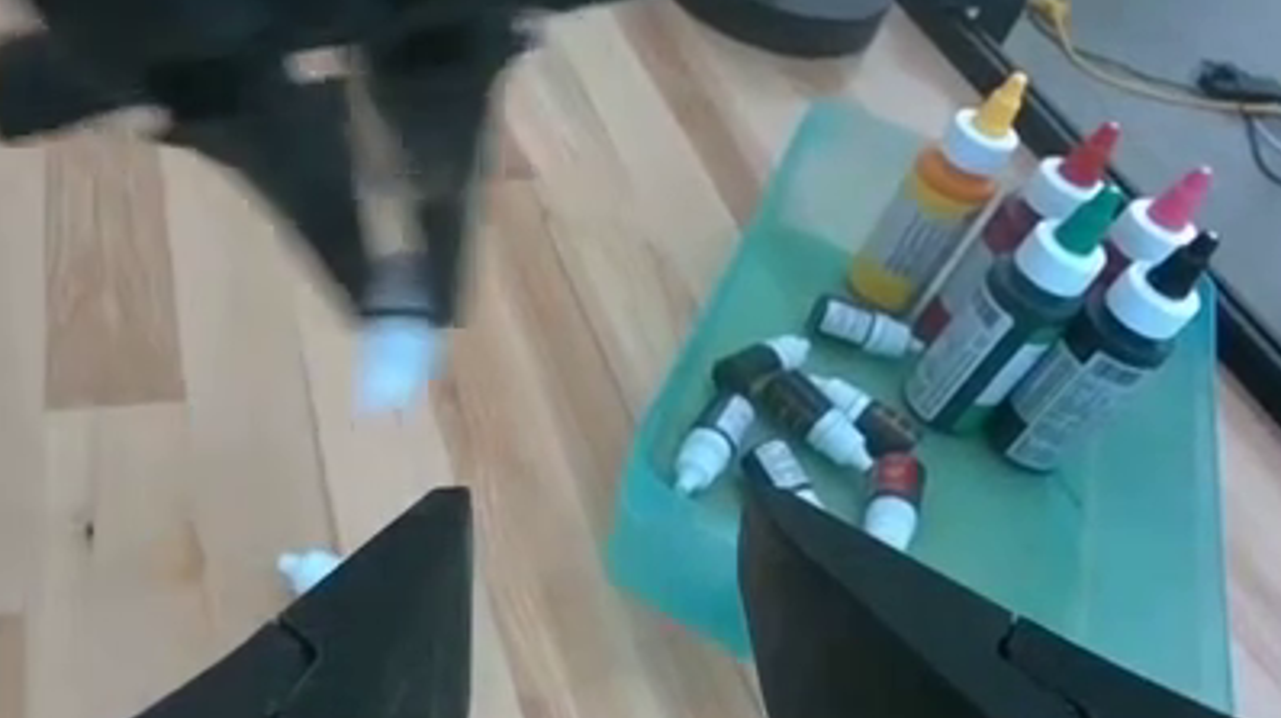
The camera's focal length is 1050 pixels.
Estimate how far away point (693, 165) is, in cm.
53.5
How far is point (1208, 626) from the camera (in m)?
0.32
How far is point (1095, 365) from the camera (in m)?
0.39
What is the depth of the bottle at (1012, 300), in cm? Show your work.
True size: about 3.3 cm
Edge pixels: (985, 278), (1054, 335)
Size in pixels = sqrt((1054 - 985)^2 + (335 - 278)^2) = 89 px
Depth = focal length * true size / size in pixels = 1050 * 3.3 / 89 = 38.9 cm
